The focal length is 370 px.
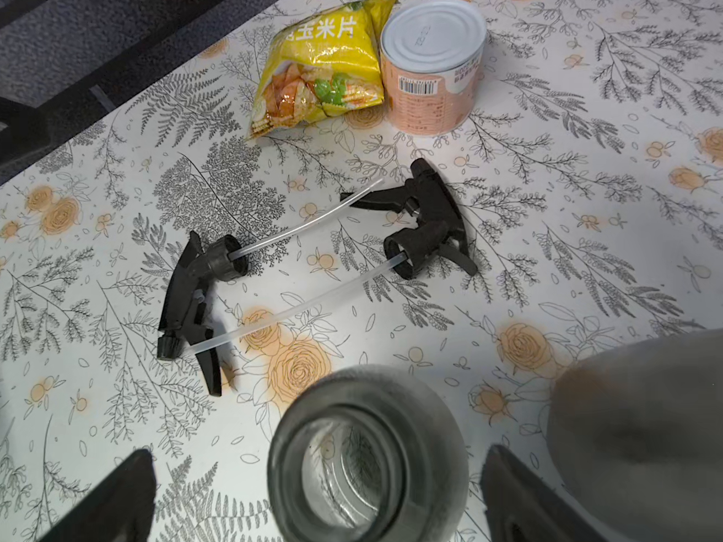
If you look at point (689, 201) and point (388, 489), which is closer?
point (388, 489)

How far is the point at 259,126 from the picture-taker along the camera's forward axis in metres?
0.312

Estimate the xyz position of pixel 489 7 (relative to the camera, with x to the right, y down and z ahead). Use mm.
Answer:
(121, -237, 367)

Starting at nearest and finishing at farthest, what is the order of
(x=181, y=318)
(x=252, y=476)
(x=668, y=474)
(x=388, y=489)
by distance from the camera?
1. (x=388, y=489)
2. (x=668, y=474)
3. (x=252, y=476)
4. (x=181, y=318)

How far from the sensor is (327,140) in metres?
0.323

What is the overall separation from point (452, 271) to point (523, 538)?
19.7cm

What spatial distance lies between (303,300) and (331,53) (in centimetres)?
19.2

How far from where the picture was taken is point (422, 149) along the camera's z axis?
0.309 metres

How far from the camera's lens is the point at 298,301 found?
0.267 m

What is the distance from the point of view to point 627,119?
0.988 feet

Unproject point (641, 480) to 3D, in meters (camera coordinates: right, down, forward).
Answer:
(0.104, 0.073, 0.157)

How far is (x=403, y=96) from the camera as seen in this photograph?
28.4cm

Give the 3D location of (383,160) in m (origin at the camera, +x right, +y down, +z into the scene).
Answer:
(0.016, -0.086, 0.309)

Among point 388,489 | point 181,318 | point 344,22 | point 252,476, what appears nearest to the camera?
point 388,489

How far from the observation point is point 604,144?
11.62 inches

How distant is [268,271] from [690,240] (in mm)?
278

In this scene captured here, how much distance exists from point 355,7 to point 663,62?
247 millimetres

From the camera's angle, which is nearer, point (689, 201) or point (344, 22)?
point (689, 201)

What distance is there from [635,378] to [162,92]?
444 millimetres

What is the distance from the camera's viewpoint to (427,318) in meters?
0.254

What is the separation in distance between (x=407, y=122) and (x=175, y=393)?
26.1 cm

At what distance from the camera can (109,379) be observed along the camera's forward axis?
25.4 centimetres

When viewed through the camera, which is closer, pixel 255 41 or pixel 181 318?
pixel 181 318
